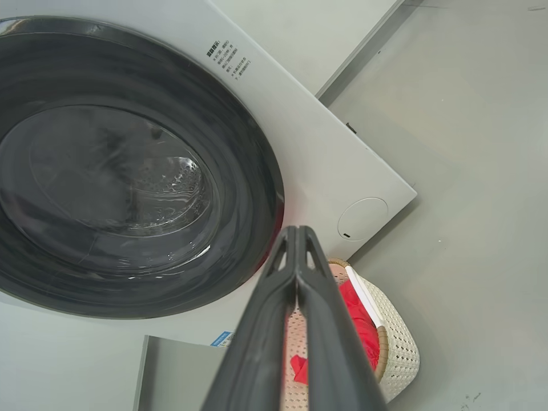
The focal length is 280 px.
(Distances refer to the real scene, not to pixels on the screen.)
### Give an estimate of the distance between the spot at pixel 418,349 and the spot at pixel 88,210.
About 59.6 cm

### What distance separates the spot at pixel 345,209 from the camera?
About 52.3 cm

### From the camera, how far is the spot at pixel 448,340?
About 39.7 cm

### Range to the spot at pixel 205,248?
About 50.5 cm

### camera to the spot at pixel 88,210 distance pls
About 49.9 cm

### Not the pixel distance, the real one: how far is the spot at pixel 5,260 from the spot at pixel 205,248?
About 29.1 cm

